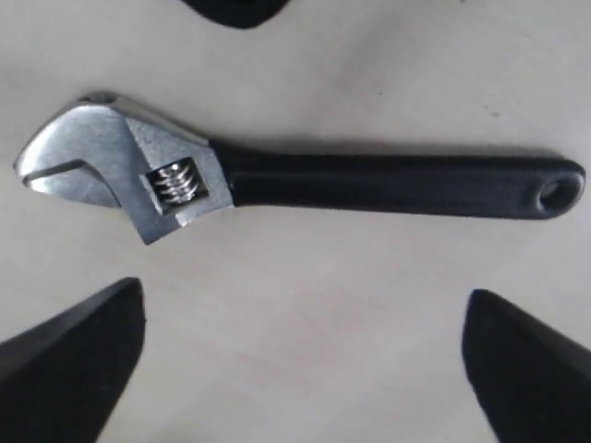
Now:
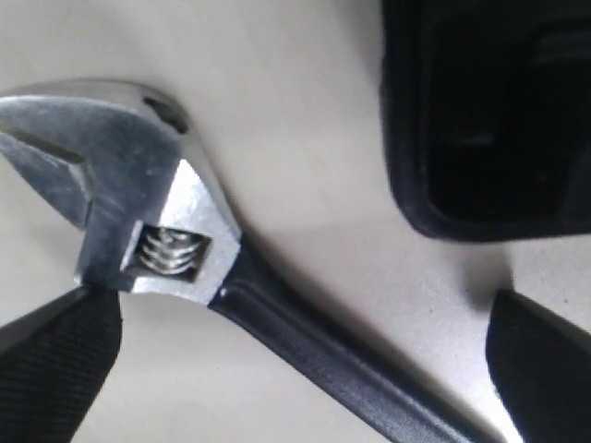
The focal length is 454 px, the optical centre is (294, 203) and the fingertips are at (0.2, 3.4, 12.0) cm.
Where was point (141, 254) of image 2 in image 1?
[163, 197]
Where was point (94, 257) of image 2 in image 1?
[140, 219]
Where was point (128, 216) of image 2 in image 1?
[132, 177]
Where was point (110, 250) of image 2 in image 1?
[144, 207]
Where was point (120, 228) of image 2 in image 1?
[135, 188]
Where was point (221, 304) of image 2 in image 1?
[240, 197]
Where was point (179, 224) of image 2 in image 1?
[165, 160]
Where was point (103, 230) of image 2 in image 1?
[129, 197]
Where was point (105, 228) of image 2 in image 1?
[129, 195]
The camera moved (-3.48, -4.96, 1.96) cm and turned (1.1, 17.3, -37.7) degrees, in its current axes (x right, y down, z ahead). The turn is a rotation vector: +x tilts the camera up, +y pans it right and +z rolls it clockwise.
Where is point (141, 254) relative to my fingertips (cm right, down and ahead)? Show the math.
In image 1: (163, 197)
Lens distortion: small
Without the rotation = (163, 197) rotated by (-1.1, -17.3, 37.7) degrees = (41, 68)
Shift in y = 68 - 254 = -186 px
Pixels from centre = 68 - 203 = -135 px
Depth = (focal length * move down - pixels from centre * move ahead) / shift = (454 * (-4.96) - (-135) * 1.96) / (-186) = (-2251.84 - (-264.6)) / (-186) = -1987.24 / (-186) = 10.7 cm
Right of the camera = (x - centre x) * depth / focal length = (141 - 294) * 10.7 / 454 = -3.6 cm
Down from the camera = (y - centre y) * depth / focal length = (254 - 203) * 10.7 / 454 = 1.2 cm
Offset = (right, down, depth) - fingertips = (-3.6, 1.2, 10.7) - (0.2, 3.4, 12.0) = (-3.8, -2.2, -1.3) cm
Between the fingers? no
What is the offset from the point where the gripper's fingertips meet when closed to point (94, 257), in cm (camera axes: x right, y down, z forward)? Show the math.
In image 1: (140, 219)
Lens distortion: small
Without the rotation = (140, 219) rotated by (-1.1, -17.3, 37.7) degrees = (0, 69)
Shift in y = 69 - 257 = -188 px
Pixels from centre = 69 - 203 = -134 px
Depth = (focal length * move down - pixels from centre * move ahead) / shift = (454 * (-4.96) - (-134) * 1.96) / (-188) = (-2251.84 - (-262.64)) / (-188) = -1989.2 / (-188) = 10.6 cm
Right of the camera = (x - centre x) * depth / focal length = (94 - 294) * 10.6 / 454 = -4.7 cm
Down from the camera = (y - centre y) * depth / focal length = (257 - 203) * 10.6 / 454 = 1.3 cm
Offset = (right, down, depth) - fingertips = (-4.7, 1.3, 10.6) - (0.2, 3.4, 12.0) = (-4.9, -2.1, -1.4) cm
Between the fingers? no
